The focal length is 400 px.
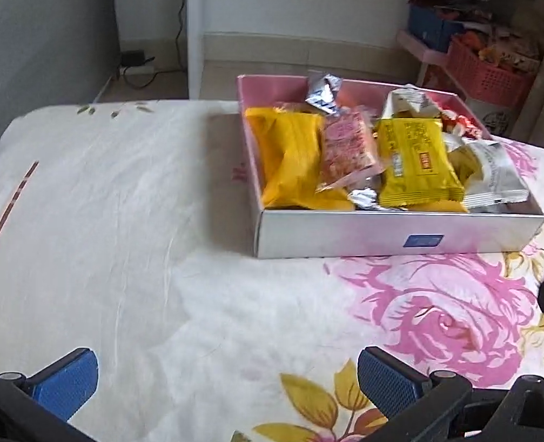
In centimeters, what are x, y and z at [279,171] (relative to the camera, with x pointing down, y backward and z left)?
(-3.6, -29.1, -0.6)

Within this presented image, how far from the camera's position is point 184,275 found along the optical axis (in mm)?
265

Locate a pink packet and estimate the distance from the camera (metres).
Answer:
(347, 149), 0.279 metres

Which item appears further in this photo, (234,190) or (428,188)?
(234,190)

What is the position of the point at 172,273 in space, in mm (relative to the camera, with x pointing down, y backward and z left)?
(35, -265, 67)

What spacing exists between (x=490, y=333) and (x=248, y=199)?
0.701 ft

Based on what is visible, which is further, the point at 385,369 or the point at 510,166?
the point at 510,166

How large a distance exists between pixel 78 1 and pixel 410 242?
802 mm

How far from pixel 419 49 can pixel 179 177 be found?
39.02 inches

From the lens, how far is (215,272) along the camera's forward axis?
0.269 meters

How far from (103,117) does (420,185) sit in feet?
1.009

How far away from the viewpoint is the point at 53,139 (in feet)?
1.156

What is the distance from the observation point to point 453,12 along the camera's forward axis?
0.934m

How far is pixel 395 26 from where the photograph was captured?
1.147 meters

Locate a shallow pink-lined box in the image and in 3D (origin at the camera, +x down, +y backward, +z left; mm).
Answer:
(339, 236), at (10, -269, -45)

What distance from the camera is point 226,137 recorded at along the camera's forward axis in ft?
1.231

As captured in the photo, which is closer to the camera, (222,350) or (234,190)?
(222,350)

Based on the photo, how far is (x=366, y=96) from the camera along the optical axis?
1.344ft

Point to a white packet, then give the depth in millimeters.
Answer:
[490, 176], 295 millimeters

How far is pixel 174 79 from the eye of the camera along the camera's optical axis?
3.555 ft
